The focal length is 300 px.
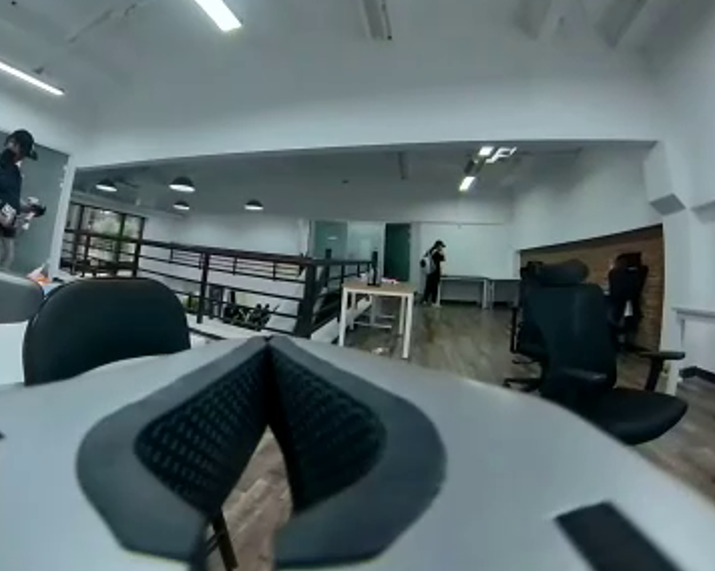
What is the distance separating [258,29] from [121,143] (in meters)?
2.99

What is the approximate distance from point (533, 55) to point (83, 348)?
3.90 meters

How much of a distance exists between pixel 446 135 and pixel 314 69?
1671 mm

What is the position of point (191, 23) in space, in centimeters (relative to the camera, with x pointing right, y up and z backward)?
(-176.7, 295.3, -222.5)

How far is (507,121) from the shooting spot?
2.58m

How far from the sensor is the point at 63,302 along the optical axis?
1.311ft

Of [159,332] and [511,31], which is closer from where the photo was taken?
[159,332]

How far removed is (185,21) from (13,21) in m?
2.82

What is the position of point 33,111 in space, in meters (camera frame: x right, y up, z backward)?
(-5.338, 2.568, -2.574)

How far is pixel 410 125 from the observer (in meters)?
2.74

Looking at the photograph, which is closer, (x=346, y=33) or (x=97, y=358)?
(x=97, y=358)

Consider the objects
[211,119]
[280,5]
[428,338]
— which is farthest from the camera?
[428,338]

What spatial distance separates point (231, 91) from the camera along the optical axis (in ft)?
9.95

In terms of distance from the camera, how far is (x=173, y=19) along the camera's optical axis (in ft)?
6.92

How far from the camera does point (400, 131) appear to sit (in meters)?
2.76

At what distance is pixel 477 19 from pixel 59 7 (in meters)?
5.06

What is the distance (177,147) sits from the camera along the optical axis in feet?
10.71

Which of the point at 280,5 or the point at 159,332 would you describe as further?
the point at 280,5

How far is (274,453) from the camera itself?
1585 mm

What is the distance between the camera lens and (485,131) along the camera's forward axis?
103.51 inches

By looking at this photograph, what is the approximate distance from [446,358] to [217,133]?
3.82 m

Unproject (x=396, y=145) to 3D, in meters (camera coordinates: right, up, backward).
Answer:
(0.437, 1.325, -2.817)

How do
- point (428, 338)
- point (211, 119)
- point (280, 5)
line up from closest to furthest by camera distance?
point (280, 5) < point (211, 119) < point (428, 338)
